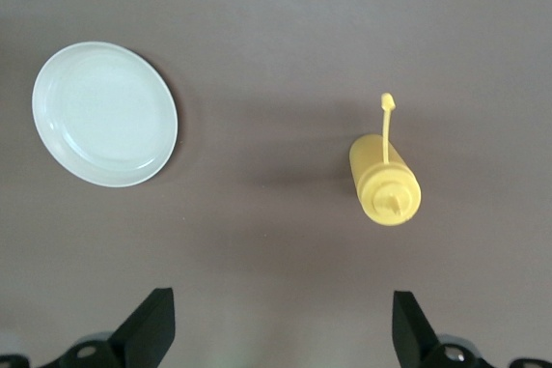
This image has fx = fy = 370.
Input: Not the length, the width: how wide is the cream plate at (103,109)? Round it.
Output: 8 inches
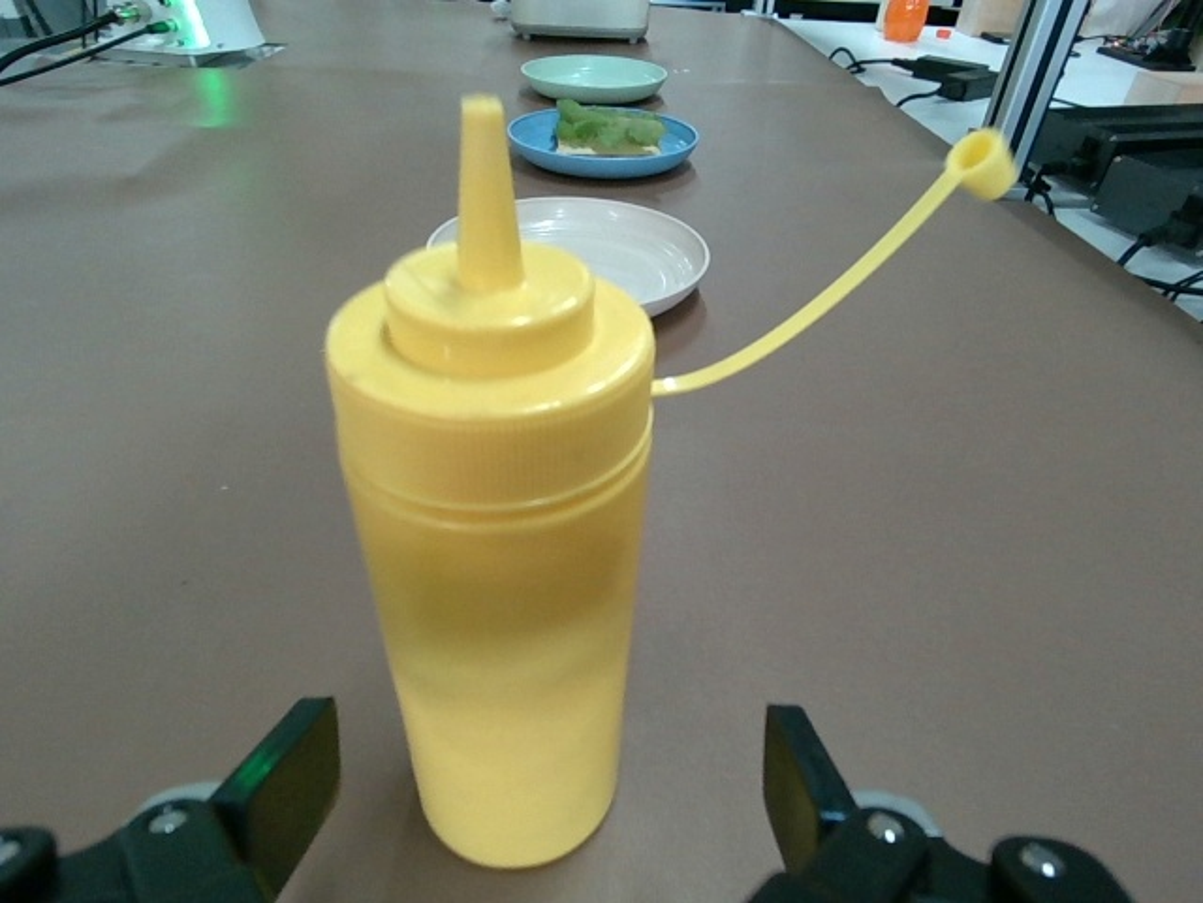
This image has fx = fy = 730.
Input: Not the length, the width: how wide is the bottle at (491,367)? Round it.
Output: 2 inches
